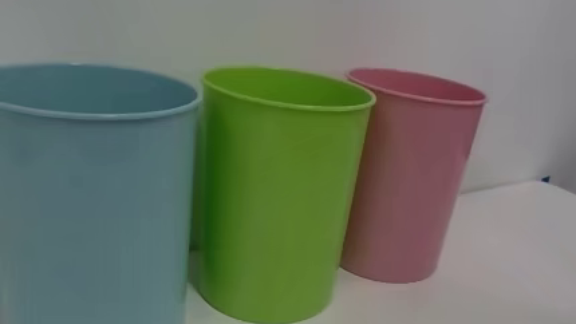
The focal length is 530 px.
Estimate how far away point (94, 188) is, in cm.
34.6
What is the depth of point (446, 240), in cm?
75.9
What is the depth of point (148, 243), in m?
0.386
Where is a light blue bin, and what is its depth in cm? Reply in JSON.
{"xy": [97, 193], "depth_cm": 34.9}
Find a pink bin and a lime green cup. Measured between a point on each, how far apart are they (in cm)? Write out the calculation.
Pink bin: at (418, 145), depth ≈ 55.5 cm
Lime green cup: at (277, 174), depth ≈ 45.1 cm
Gap in the image plane ≈ 14.6 cm
Depth gap = 55.5 - 45.1 = 10.4 cm
Total distance = √(gap in the image plane² + depth gap²) = √(14.6² + 10.4²) = 17.9 cm
